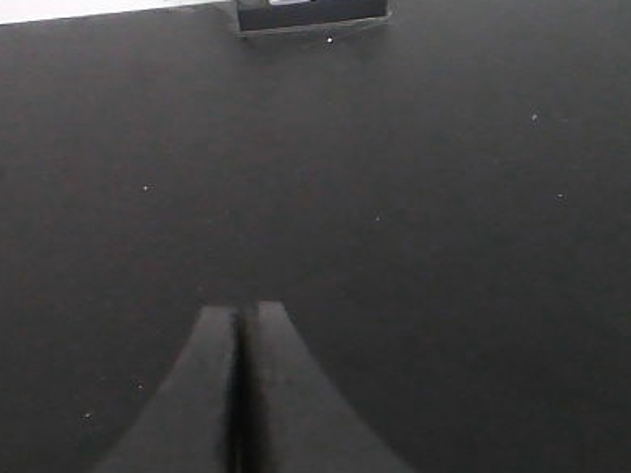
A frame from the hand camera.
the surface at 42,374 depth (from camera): 41 cm.
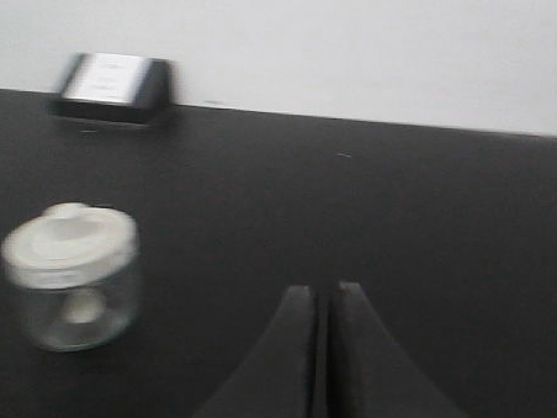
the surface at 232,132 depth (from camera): 81 cm.
